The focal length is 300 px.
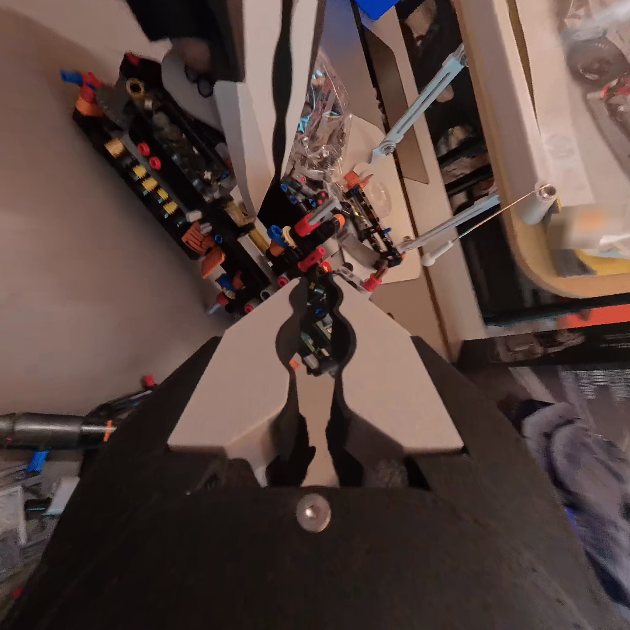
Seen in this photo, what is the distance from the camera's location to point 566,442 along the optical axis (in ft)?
1.176

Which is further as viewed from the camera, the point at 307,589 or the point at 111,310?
the point at 111,310

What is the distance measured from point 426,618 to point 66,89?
10.94 inches

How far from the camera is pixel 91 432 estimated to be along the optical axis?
0.149m

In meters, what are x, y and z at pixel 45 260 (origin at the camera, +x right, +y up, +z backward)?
(-0.143, 0.030, -0.158)

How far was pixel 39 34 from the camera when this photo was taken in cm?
17.2

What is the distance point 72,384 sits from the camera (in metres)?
0.157

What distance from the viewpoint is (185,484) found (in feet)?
0.189

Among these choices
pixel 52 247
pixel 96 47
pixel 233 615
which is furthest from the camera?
pixel 96 47

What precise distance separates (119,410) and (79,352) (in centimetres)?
3.8

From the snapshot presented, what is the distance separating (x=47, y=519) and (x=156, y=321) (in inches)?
4.14

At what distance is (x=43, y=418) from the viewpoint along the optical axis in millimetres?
141

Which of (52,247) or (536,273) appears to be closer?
(52,247)

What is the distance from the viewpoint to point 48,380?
0.496ft

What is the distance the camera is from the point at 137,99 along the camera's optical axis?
0.139m

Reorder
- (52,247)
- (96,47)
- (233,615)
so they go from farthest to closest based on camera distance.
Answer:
1. (96,47)
2. (52,247)
3. (233,615)

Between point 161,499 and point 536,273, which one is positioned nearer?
point 161,499

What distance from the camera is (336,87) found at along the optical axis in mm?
323

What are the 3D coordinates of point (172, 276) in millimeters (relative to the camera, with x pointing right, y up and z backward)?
(-96, 27, -200)

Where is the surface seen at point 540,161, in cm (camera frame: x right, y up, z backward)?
(15.9, 10.9, -20.4)

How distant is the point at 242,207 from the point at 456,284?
0.417m

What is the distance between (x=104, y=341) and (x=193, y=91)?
5.47 inches

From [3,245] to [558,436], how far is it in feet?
1.740
